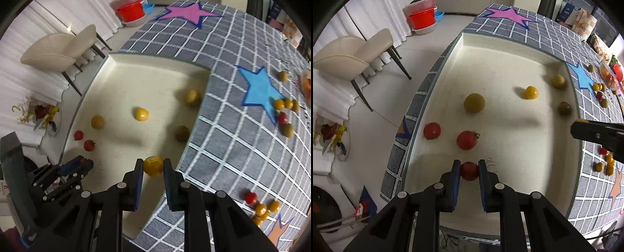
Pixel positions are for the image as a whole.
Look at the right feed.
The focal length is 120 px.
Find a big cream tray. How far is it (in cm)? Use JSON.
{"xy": [507, 50], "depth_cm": 18.3}
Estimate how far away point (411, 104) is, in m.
0.168
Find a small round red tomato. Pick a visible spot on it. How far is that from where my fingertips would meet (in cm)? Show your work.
Where the fingertips would meet: pixel (469, 163), depth ≈ 13.1 cm
Small round red tomato: pixel (469, 171), depth ≈ 11.2 cm
Ahead = object depth - fingertip depth = 11.2 - 13.1 = -1.9 cm
Right of the fingertips ≈ 0.0 cm
Down from the fingertips ≈ 0.3 cm
Total distance = √(ahead² + right² + down²) = √((-1.9)² + 0.0² + 0.3²) = 1.9 cm
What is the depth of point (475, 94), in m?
0.138
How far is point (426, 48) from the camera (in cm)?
94.8
